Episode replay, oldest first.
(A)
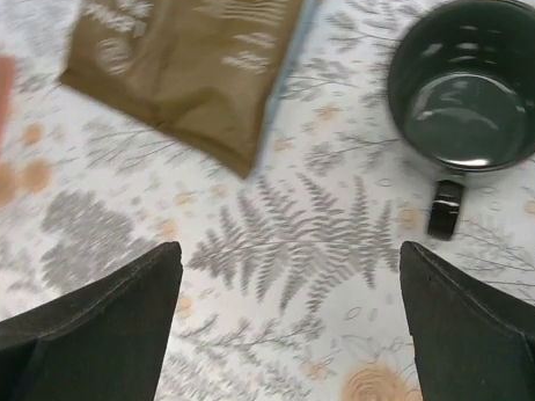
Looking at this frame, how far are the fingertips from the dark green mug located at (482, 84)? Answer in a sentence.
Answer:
The distance from the fingertips to the dark green mug located at (482, 84) is 21.3 centimetres.
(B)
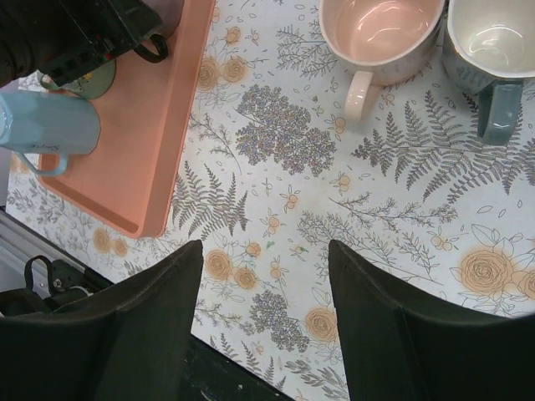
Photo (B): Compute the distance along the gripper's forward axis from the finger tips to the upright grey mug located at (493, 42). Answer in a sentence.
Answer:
The upright grey mug located at (493, 42) lies ahead of the gripper tips, along the gripper axis, by 20.2 centimetres.
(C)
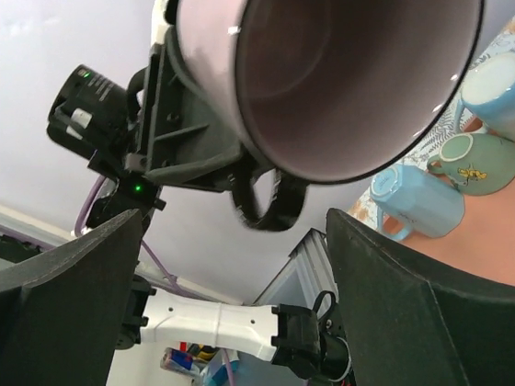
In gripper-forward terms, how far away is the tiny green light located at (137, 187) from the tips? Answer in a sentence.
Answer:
Projected onto the approach axis, the distance from the fingertips to the tiny green light located at (137, 187) comes to 11.6 centimetres.
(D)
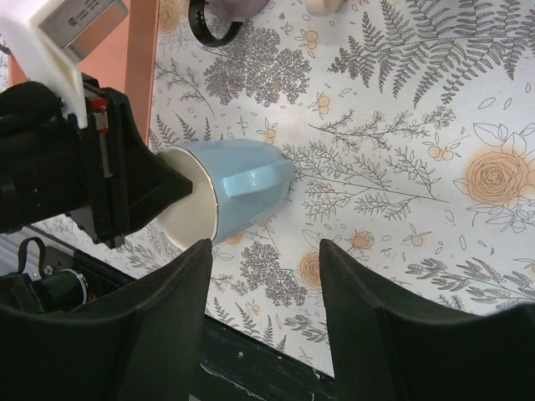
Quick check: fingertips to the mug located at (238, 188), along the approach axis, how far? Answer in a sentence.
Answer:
Only counting the approach direction, the mug located at (238, 188) is forward of the fingertip plane by 7.4 centimetres.
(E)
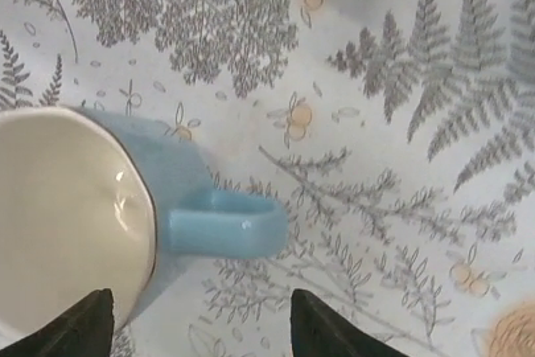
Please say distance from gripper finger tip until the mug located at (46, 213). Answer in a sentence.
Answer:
From the end effector fingertips to the mug located at (46, 213) it is 8.8 centimetres.
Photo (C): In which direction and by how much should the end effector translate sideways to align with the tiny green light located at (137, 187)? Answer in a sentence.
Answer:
The lateral move that lines the hand up with the tiny green light located at (137, 187) is 8.9 centimetres to the left.
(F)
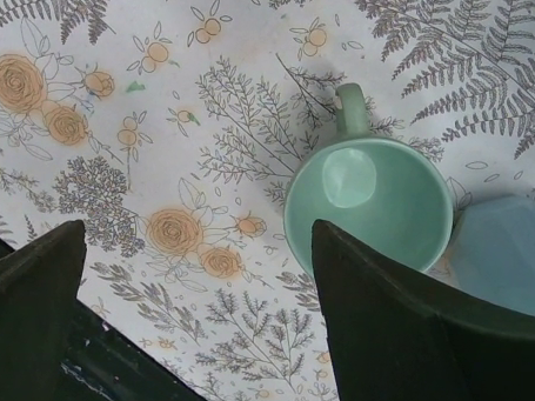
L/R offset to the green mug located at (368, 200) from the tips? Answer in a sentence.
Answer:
Measured sideways from the fingers, the position of the green mug located at (368, 200) is 10.9 centimetres to the right.
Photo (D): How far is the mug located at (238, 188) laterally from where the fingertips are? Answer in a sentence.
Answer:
With respect to the gripper tips, the lateral displacement of the mug located at (238, 188) is 1.9 centimetres to the left.
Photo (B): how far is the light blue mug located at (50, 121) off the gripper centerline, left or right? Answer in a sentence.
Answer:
I need to move sideways to line up with the light blue mug located at (50, 121), and the move is 26.8 centimetres to the left.
